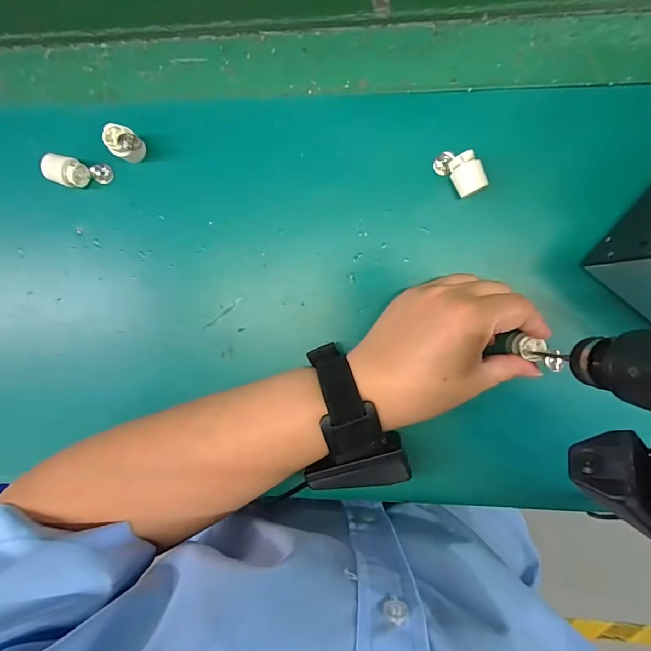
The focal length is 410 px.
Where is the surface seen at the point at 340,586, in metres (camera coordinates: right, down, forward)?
(0.007, 0.121, 0.191)

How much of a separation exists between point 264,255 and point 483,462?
22.8 cm

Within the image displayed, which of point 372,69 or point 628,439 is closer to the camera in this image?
point 628,439

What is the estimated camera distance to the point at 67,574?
0.204 meters

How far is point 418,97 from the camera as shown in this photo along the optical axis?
299 millimetres

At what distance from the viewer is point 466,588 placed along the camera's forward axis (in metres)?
0.210

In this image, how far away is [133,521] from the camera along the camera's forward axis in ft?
0.791

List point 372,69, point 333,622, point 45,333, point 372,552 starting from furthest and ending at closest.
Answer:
point 45,333 > point 372,69 > point 372,552 > point 333,622

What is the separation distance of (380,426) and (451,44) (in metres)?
0.272

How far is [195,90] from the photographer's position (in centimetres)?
31.7

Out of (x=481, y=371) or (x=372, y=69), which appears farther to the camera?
(x=372, y=69)

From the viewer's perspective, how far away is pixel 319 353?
288 millimetres

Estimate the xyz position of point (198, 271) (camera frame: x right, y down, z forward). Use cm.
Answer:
(-9.9, -4.2, 31.9)

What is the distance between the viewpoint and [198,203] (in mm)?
318

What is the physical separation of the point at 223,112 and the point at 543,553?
0.551 metres

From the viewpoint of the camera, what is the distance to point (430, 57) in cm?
29.5

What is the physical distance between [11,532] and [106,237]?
21.2 cm

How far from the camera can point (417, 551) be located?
242 mm

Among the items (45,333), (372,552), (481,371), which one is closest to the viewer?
(372,552)

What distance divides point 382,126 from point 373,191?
0.154 ft

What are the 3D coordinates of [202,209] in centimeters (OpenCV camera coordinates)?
(-9.5, -9.0, 31.8)

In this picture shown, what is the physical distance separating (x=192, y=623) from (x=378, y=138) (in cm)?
30.7
